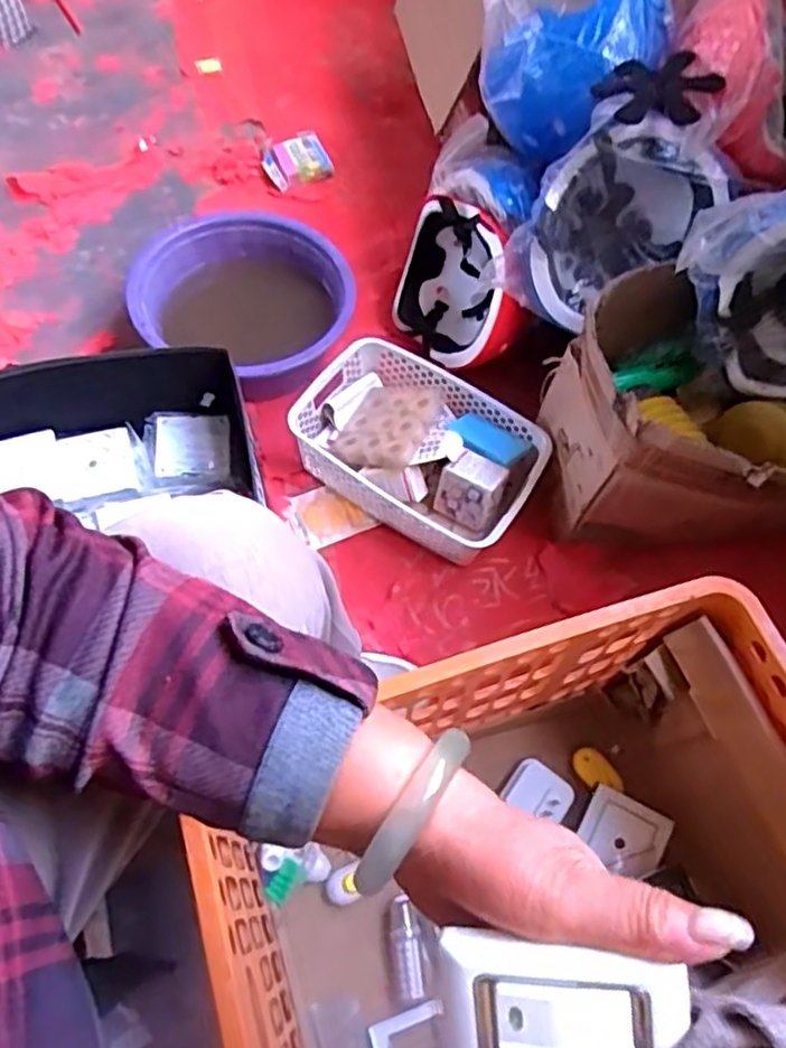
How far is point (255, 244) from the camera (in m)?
0.958
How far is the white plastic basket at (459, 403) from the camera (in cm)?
91.3
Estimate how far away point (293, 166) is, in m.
1.212
